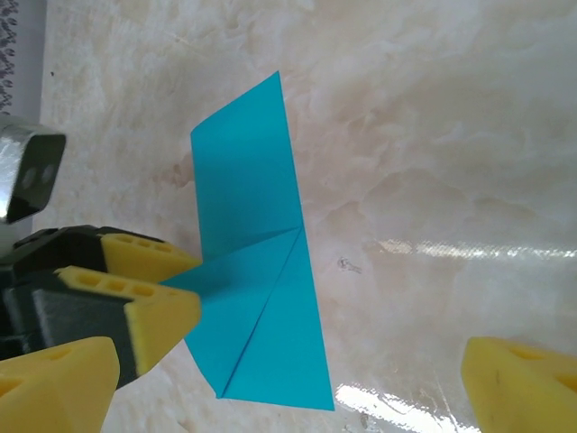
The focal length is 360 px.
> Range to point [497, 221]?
5.1 inches
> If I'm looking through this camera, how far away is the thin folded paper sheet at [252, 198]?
8.8 inches
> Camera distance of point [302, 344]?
7.4 inches
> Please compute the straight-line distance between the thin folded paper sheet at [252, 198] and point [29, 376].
6.4 inches
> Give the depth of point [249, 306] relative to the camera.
8.6 inches
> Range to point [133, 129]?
13.7 inches
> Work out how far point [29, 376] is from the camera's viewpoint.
2.7 inches
